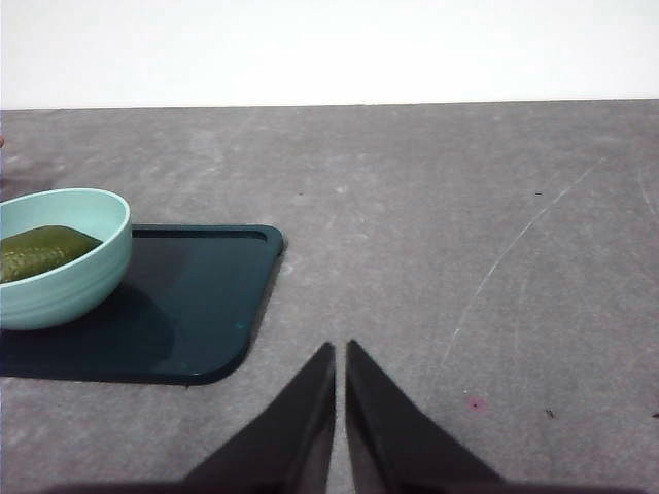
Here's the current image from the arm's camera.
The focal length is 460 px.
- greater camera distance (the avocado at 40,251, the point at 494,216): the point at 494,216
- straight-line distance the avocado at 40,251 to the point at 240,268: 5 in
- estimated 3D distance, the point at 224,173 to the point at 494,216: 11 in
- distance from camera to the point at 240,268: 14 in
